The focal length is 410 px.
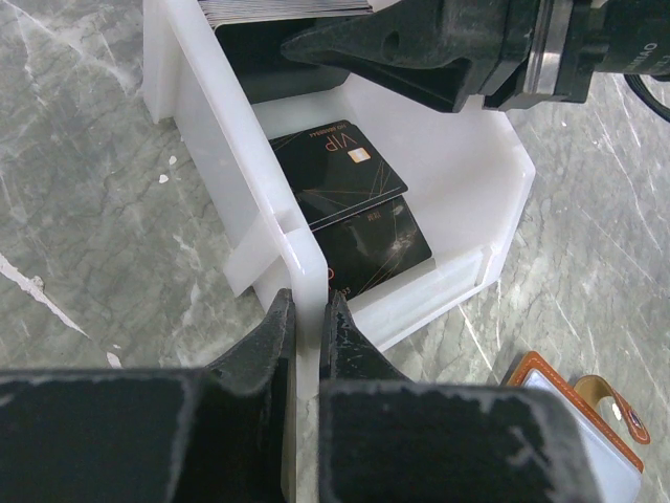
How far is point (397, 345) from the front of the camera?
0.700ft

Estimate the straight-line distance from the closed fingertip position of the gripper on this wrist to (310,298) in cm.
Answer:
2.7

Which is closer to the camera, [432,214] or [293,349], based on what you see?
[293,349]

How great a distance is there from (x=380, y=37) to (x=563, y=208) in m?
0.228

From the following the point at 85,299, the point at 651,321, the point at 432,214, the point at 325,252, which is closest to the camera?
the point at 85,299

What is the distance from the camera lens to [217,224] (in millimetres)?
194

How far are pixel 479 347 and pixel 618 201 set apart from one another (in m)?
0.200

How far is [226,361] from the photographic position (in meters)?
0.086

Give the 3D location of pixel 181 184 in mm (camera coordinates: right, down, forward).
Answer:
(-72, -33, 192)

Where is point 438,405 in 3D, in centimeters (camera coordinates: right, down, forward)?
(0.8, 1.2, 3.3)

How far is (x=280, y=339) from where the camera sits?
0.100 meters

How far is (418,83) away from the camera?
0.536 ft

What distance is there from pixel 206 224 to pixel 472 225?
0.423 feet

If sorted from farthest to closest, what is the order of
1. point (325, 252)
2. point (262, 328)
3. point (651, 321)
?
point (651, 321), point (325, 252), point (262, 328)

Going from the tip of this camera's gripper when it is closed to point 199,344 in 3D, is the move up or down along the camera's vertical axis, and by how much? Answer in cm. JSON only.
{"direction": "down", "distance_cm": 2.0}

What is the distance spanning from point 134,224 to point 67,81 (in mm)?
74

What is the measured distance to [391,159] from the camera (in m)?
0.232

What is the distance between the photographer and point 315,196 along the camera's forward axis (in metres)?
0.200

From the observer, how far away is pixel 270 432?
0.076m

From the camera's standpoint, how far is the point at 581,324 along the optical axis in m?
0.272

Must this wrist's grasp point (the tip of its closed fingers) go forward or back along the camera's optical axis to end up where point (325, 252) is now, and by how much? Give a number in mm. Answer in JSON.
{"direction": "forward", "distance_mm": 44}

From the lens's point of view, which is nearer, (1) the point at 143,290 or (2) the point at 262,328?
(2) the point at 262,328

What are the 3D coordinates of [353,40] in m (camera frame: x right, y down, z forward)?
(0.007, -0.076, 0.144)

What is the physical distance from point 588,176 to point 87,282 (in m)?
0.350

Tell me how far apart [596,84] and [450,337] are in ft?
0.989

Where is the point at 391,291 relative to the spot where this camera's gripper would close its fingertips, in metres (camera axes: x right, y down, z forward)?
(0.022, -0.003, 0.021)
